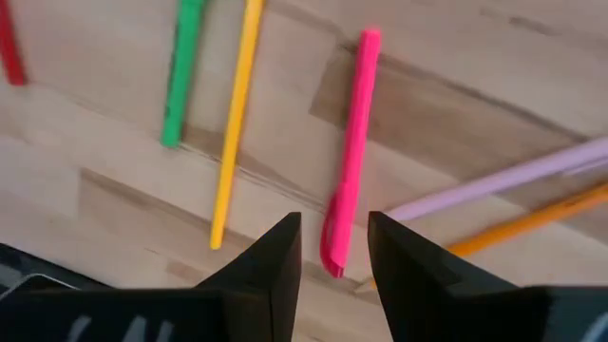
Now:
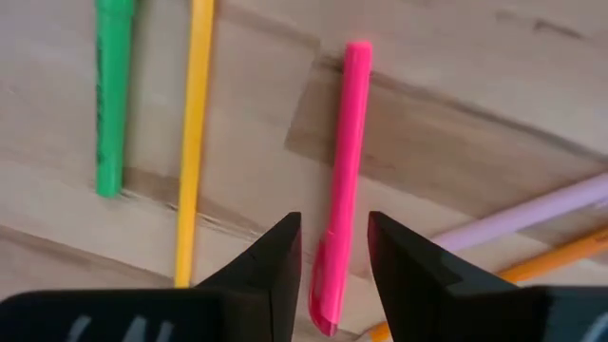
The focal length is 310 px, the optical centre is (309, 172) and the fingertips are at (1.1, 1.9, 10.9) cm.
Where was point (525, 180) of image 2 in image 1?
[505, 150]
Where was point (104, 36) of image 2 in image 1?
[182, 20]
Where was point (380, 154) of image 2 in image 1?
[385, 122]
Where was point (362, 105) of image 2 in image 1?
[371, 83]
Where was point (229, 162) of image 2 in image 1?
[264, 124]
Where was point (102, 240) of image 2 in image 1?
[159, 185]
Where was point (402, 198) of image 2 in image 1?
[400, 159]
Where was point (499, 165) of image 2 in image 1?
[482, 135]
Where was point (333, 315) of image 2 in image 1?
[341, 260]
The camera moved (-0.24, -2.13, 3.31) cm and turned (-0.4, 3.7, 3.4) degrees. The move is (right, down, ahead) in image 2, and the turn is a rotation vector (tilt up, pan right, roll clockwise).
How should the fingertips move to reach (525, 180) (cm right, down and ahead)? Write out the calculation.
Same point in image 1: (505, 150)
Lens distortion: small
Corrected for the turn = (505, 150) rotated by (0.4, -3.7, -3.4) degrees = (477, 138)
Disparity in x = 477 − 525 = -48 px
Pixels from centre = 477 − 309 = 168 px
Depth = (focal length × move right − pixels from centre × move ahead) ÷ disparity = (310 × (-0.24) − 168 × 3.31) ÷ (-48) = (-74.4 − 556.08) ÷ (-48) = -630.48 ÷ (-48) = 13.1 cm
Right of the camera ≈ 9.3 cm
Down from the camera ≈ 0.4 cm
Offset = (right, down, depth) − fingertips = (9.3, 0.4, 13.1) − (1.1, 1.9, 10.9) = (8.2, -1.5, 2.2) cm
Between the fingers? no
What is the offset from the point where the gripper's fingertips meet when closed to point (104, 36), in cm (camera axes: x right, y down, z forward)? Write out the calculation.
Same point in image 1: (182, 20)
Lens distortion: small
Corrected for the turn = (182, 20) rotated by (0.4, -3.7, -3.4) degrees = (148, 21)
Disparity in x = 148 − 104 = 44 px
Pixels from centre = 148 − 309 = -161 px
Depth = (focal length × move right − pixels from centre × move ahead) ÷ disparity = (310 × (-0.24) − (-161) × 3.31) ÷ 44 = (-74.4 − (-532.91)) ÷ 44 = 458.51 ÷ 44 = 10.4 cm
Right of the camera = (x − centre x) × depth ÷ focal length = (104 − 309) × 10.4 ÷ 310 = -6.9 cm
Down from the camera = (y − centre y) × depth ÷ focal length = (36 − 172) × 10.4 ÷ 310 = -4.6 cm
Offset = (right, down, depth) − fingertips = (-6.9, -4.6, 10.4) − (1.1, 1.9, 10.9) = (-8.0, -6.5, -0.5) cm
Between the fingers? no
